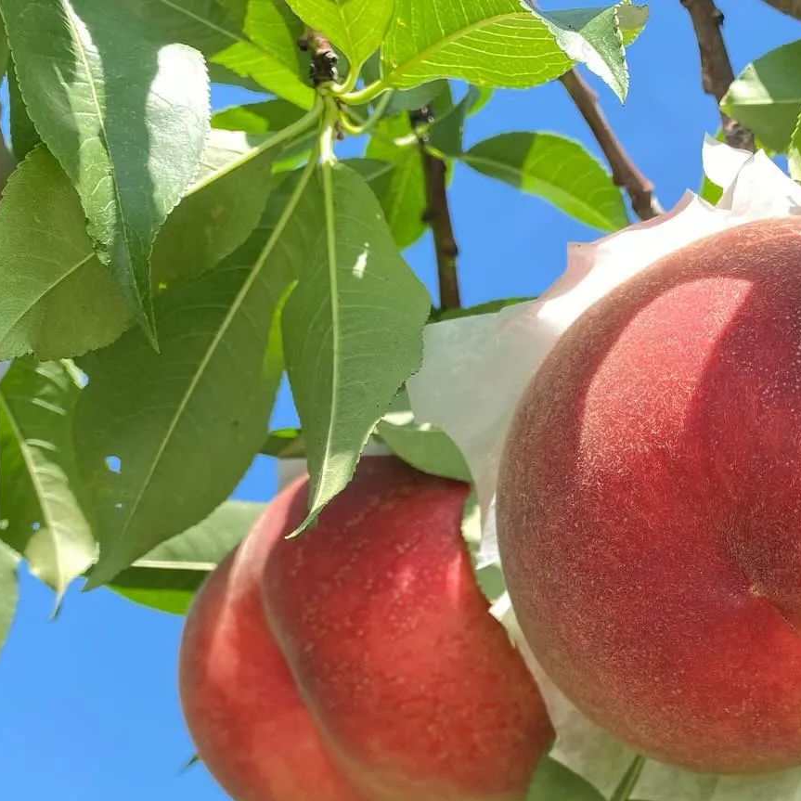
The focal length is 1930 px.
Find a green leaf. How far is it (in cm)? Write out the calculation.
Position in the image: (186, 394)
Edge pixels: (90, 583), (310, 166)
Apparent size = √((310 - 90)² + (583 - 166)²) = 471 px
Real size ≈ 8.7 cm
Depth = focal length · real size / apparent size = 1930 · 8.7 / 471 = 35.6 cm
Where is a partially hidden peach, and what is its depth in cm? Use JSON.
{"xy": [361, 670], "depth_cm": 38.7}
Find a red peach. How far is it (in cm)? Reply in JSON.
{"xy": [774, 495], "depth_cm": 30.7}
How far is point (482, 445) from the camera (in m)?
0.37
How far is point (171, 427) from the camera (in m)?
0.35
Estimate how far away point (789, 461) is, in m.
0.31
